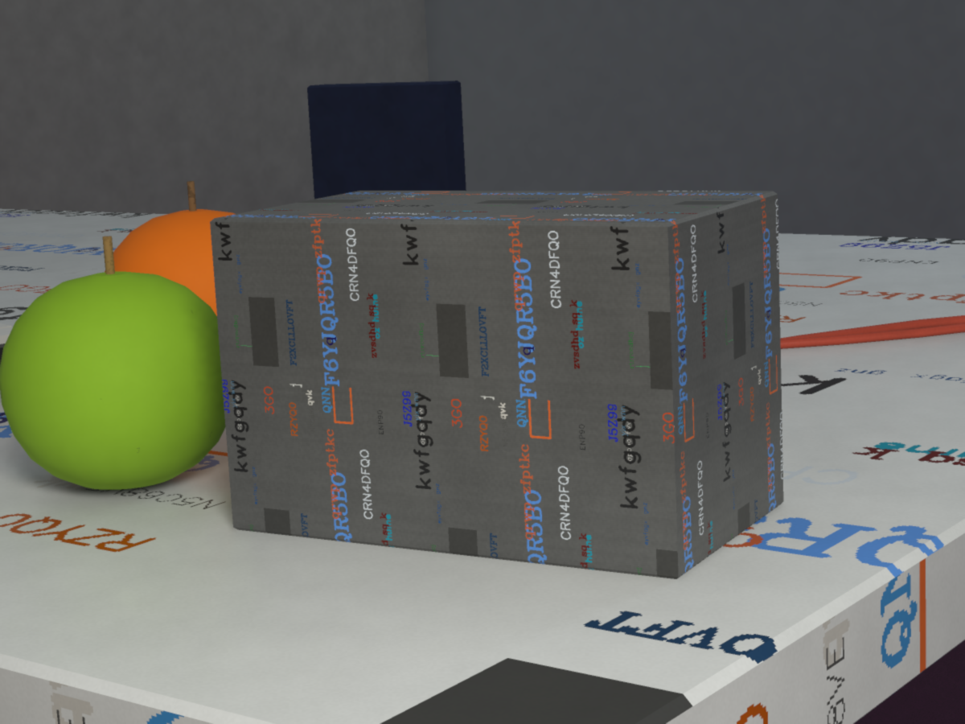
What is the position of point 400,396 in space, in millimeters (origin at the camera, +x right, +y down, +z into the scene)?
(-19, 8, 422)

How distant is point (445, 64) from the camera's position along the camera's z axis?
530.9cm

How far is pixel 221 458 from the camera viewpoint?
532mm

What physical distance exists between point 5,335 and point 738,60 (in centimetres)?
420.4

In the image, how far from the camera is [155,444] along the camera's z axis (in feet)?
1.570

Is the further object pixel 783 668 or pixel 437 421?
pixel 437 421

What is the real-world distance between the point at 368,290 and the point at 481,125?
16.046 feet

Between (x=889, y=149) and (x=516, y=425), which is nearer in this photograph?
(x=516, y=425)

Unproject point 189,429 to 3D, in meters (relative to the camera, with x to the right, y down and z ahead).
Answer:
(-0.077, 0.018, 0.483)

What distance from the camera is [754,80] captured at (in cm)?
469.9

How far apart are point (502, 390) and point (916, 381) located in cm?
22.7

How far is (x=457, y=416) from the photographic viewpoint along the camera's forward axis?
41.6 cm

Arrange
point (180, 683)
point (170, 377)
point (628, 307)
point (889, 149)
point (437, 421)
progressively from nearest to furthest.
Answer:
point (180, 683) → point (628, 307) → point (437, 421) → point (170, 377) → point (889, 149)

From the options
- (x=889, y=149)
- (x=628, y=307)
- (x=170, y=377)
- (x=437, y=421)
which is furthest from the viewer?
(x=889, y=149)

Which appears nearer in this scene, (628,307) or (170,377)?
(628,307)

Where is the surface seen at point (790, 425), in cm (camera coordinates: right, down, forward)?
(9.1, 1.9, 53.8)

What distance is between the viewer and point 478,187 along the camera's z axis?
5312 millimetres

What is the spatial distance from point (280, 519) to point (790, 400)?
195mm

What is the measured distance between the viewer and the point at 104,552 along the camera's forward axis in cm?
44.0

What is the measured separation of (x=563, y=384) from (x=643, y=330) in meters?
0.024

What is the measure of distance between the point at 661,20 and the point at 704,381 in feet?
14.916

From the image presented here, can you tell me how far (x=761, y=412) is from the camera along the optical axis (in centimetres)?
43.5

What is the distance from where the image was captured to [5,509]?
1.593 feet
